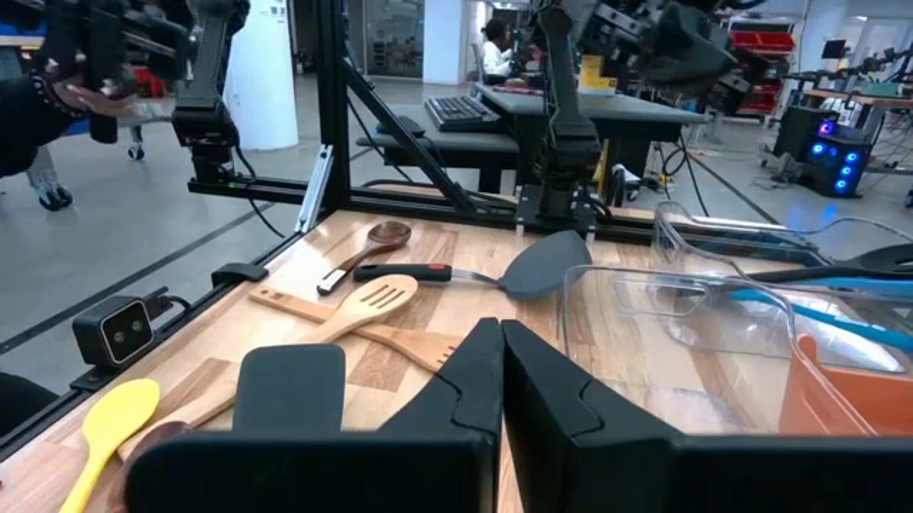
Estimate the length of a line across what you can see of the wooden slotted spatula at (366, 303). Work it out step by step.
Real size ≈ 12.6 cm
Edge pixels: (312, 331), (415, 279)
Size in the image = √((415 - 312)² + (331 - 279)²) = 115 px
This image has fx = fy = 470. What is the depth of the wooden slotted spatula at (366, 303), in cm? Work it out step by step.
Distance from the camera = focal length × real size / size in the image = 470 × 12.6 / 115 = 51.5 cm
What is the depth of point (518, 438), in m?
0.084
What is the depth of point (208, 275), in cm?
225.3
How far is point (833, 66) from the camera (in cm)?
480.0
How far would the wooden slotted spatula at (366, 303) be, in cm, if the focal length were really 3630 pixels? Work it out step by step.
Distance from the camera = focal length × real size / size in the image = 3630 × 12.6 / 115 = 397.7 cm
